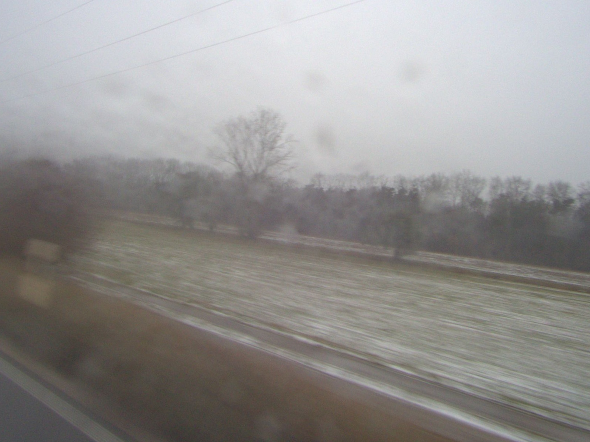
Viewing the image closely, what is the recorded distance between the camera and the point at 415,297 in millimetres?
27253

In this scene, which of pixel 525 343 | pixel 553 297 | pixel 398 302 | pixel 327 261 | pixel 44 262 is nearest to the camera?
pixel 44 262

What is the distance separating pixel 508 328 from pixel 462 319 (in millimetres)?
2319

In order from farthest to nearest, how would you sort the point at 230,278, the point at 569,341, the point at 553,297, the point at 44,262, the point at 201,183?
the point at 201,183 > the point at 553,297 > the point at 230,278 > the point at 569,341 > the point at 44,262

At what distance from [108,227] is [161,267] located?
17374 millimetres

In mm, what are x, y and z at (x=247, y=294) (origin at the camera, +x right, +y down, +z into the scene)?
(-2721, 4104, 20861)

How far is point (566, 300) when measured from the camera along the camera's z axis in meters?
35.0

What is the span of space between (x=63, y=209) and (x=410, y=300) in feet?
73.4

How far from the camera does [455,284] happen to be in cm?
3858

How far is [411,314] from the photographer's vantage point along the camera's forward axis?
2059 cm

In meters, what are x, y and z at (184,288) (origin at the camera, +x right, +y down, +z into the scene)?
(-6.25, 3.72, 20.58)

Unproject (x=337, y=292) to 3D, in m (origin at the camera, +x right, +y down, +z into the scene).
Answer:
(3.01, 4.84, 25.35)

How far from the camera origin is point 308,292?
2410cm

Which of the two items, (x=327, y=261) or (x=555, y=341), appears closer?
(x=555, y=341)

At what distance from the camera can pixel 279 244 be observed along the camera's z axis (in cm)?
6453

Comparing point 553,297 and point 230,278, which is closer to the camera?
point 230,278

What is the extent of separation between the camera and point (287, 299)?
815 inches

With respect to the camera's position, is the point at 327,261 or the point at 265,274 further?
the point at 327,261

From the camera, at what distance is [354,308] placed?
66.8 feet

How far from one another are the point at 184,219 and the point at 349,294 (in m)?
57.9

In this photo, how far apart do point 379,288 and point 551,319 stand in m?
11.8

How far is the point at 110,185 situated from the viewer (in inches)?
378

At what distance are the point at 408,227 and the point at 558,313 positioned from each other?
1078 inches
